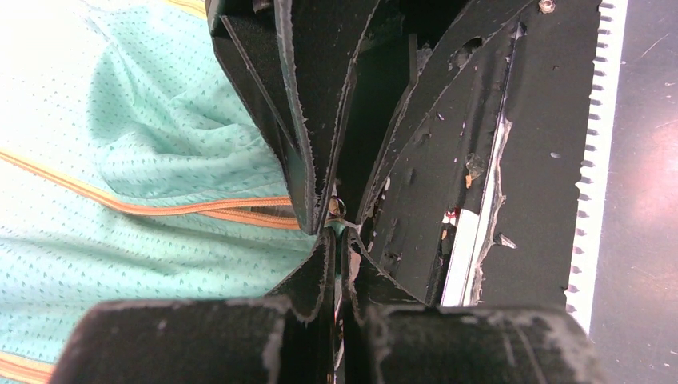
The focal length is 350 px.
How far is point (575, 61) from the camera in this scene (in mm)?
226

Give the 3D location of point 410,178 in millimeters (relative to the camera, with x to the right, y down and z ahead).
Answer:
(42, -10, 218)

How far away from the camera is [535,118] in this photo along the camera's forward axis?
8.62 inches

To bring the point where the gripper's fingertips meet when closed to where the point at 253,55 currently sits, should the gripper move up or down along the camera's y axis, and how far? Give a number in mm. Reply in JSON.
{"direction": "up", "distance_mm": 59}

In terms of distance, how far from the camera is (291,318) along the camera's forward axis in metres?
0.04

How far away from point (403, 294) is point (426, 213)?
0.449ft

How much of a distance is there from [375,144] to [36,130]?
27.3 cm

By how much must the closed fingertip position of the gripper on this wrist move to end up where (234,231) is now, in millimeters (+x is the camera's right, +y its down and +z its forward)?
(-62, 4, 53)

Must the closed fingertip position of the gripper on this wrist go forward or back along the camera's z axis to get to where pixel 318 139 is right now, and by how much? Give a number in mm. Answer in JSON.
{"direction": "back", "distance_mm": 55}

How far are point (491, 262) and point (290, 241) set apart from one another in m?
0.12

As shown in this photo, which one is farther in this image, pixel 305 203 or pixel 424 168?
pixel 424 168

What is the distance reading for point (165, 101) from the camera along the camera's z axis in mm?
238

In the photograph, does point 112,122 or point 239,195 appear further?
point 112,122

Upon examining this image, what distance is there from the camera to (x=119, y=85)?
252mm

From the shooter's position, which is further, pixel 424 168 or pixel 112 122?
pixel 112 122

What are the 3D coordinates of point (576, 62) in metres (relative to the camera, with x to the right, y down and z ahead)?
(0.153, -0.087, 0.226)

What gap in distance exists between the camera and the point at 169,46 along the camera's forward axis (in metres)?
0.26

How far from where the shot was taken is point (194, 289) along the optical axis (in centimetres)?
18.4

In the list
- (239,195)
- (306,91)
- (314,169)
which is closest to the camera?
(306,91)

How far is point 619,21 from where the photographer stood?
0.760 feet

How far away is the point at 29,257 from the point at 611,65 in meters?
0.38

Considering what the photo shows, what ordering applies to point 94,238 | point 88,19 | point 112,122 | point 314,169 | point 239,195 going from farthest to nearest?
point 88,19, point 112,122, point 94,238, point 239,195, point 314,169

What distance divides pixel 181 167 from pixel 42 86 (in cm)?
16.6

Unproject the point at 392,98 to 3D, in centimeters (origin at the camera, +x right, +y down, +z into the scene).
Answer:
(1.4, -2.6, 9.6)

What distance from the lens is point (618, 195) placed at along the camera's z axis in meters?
0.20

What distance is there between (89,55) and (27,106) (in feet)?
0.19

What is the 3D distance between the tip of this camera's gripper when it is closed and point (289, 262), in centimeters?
5.3
